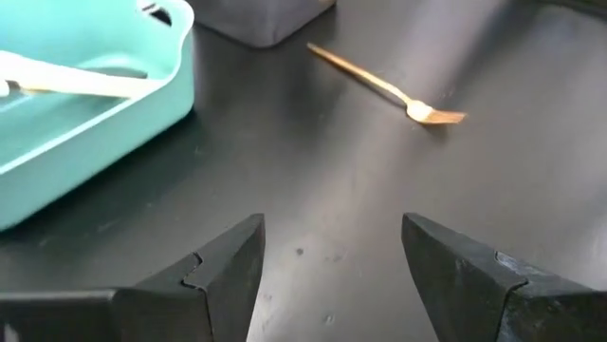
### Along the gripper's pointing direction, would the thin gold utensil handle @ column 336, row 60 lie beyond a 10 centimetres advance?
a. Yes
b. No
a

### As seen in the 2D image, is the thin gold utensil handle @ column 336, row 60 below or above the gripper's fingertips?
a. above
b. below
a

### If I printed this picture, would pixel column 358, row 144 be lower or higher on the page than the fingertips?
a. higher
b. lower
a

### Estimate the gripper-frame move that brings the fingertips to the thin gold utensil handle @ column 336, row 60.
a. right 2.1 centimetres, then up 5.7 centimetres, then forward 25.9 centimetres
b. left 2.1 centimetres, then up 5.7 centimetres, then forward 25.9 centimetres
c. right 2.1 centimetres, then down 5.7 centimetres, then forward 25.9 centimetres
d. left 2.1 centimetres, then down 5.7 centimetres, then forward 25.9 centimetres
a

